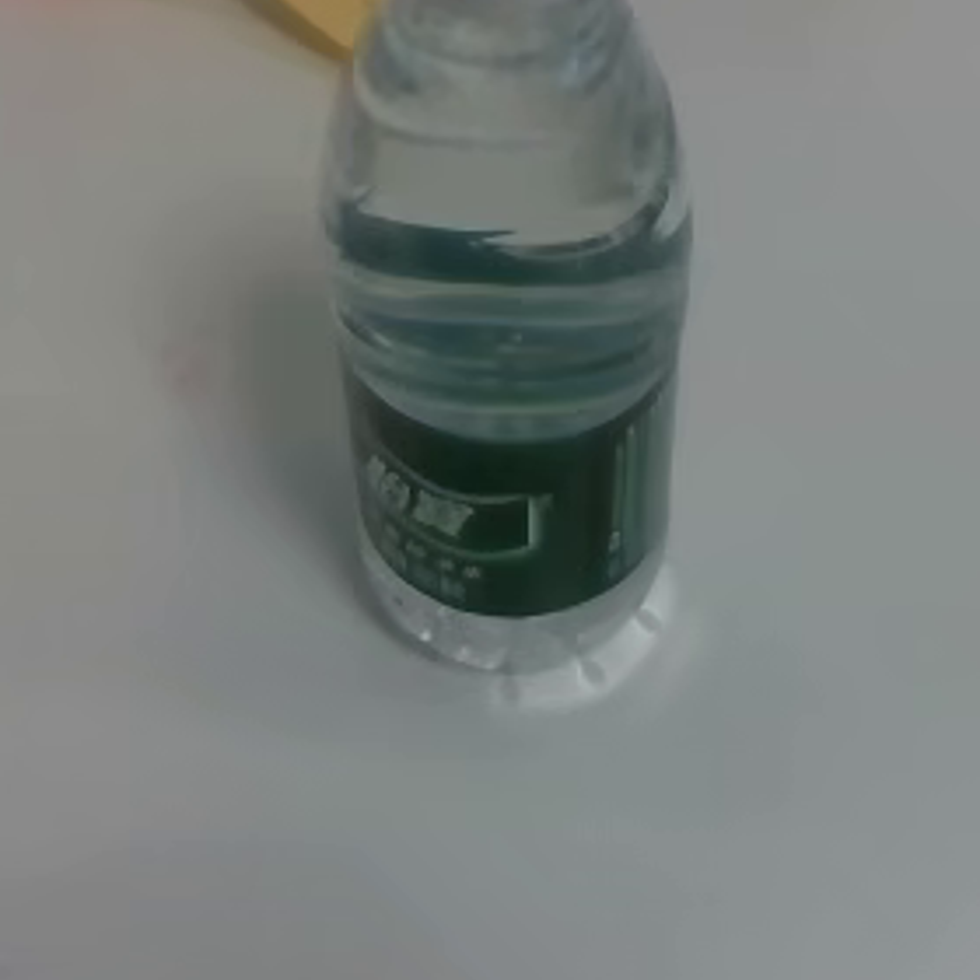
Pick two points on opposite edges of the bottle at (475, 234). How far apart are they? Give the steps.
Actual span: about 5.7 cm
Edges: (327, 234), (687, 234)
Span in the image = 687 - 327 = 360 px
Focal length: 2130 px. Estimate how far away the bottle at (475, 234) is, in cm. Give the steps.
Distance from the camera = focal length * actual span / span in the image = 2130 * 5.7 / 360 = 33.7 cm
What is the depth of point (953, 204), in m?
0.510
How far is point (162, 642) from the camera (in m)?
0.416
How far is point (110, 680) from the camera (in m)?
0.409
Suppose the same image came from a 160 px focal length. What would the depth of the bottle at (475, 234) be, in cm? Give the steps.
Distance from the camera = focal length * actual span / span in the image = 160 * 5.7 / 360 = 2.5 cm
